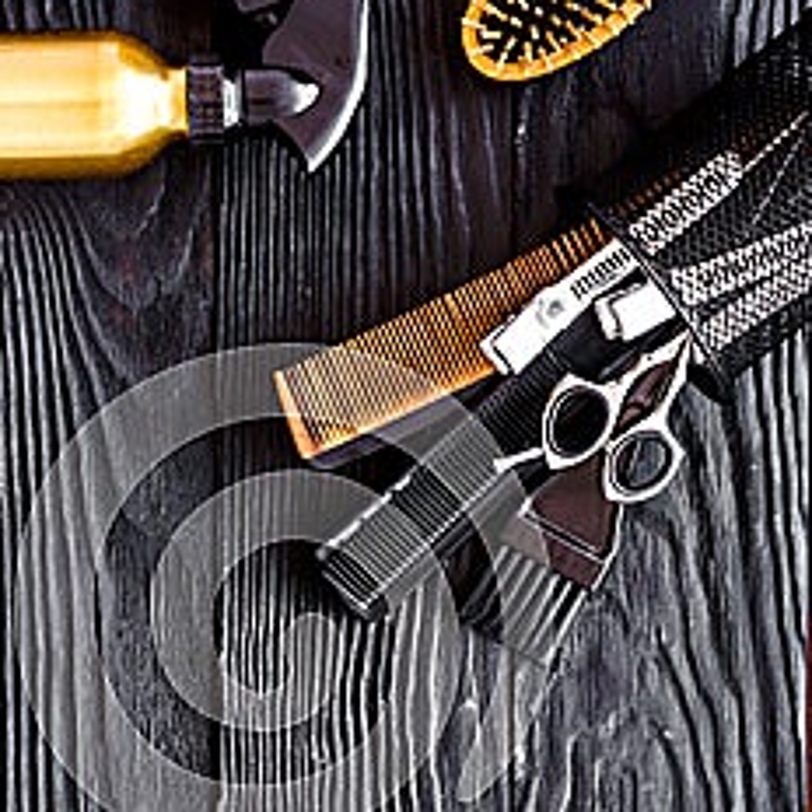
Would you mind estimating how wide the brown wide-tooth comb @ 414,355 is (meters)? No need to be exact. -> 0.03
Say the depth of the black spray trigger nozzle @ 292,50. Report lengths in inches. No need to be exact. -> 42
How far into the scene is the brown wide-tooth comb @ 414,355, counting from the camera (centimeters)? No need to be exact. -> 107
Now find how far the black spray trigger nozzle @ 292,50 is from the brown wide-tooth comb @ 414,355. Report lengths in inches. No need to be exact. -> 4
